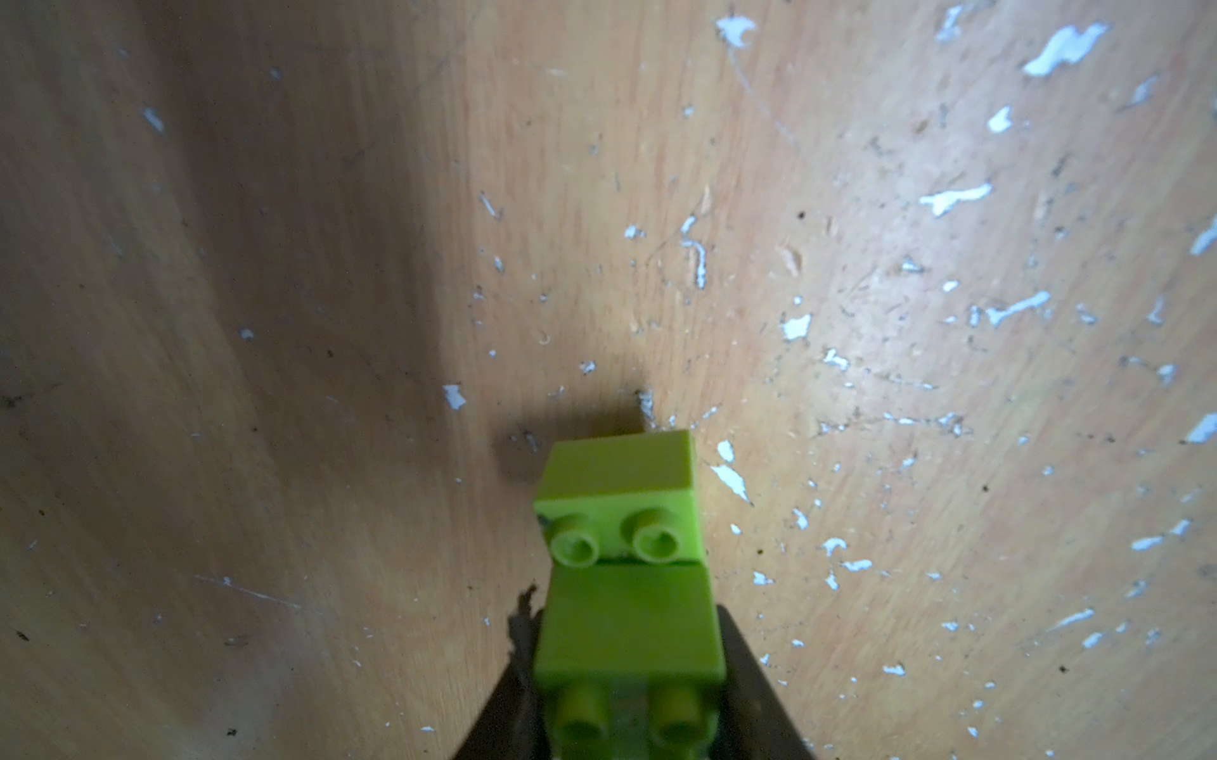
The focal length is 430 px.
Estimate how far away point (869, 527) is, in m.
0.124
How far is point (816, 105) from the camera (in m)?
0.078
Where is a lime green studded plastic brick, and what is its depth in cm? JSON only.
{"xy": [615, 508], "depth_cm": 7.7}
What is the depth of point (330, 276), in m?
0.100
